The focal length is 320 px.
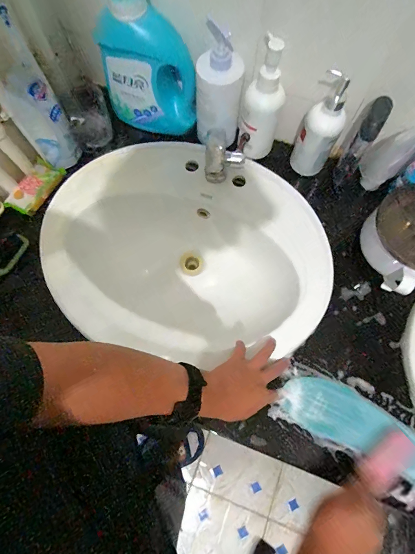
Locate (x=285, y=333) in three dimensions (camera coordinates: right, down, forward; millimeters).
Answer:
(136, 98, 553)

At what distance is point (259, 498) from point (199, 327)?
84.5 centimetres

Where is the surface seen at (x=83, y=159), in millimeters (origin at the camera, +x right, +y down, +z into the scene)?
(-259, -245, 661)

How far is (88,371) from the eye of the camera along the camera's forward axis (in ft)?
1.02

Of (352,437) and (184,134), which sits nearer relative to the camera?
(352,437)

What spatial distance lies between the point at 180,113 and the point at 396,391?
0.65m

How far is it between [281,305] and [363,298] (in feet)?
0.48

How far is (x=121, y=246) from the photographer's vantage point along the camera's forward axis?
2.275 ft

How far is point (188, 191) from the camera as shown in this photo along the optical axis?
657 mm

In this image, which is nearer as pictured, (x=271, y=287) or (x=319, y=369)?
(x=319, y=369)

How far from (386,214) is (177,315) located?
1.512 feet

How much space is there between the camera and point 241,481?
1177 mm

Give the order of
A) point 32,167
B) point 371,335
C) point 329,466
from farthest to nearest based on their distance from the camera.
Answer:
point 32,167
point 371,335
point 329,466

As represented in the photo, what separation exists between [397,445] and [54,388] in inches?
20.06

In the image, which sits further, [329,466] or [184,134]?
[184,134]

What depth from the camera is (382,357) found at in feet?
1.81

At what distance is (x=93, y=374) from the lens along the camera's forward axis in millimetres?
314

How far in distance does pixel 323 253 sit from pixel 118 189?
16.69 inches

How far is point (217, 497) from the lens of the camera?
116.6 centimetres

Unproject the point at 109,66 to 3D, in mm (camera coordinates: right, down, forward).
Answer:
(-173, -373, 560)

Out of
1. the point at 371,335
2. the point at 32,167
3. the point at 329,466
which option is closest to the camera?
the point at 329,466

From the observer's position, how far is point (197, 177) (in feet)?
2.12

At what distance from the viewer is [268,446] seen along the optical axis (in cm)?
51.3
